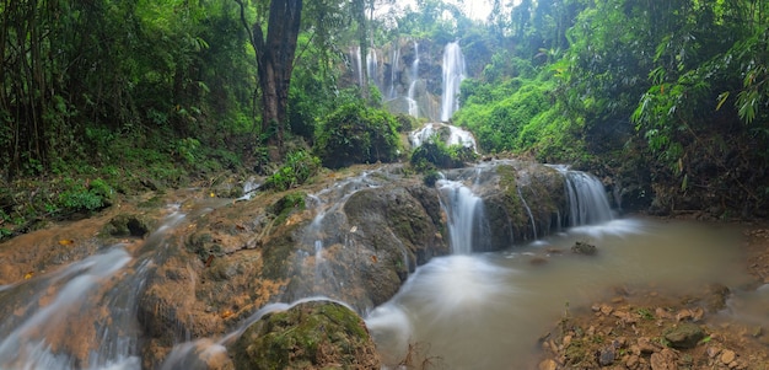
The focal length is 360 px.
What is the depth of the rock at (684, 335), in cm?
302.9
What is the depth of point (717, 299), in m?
3.91
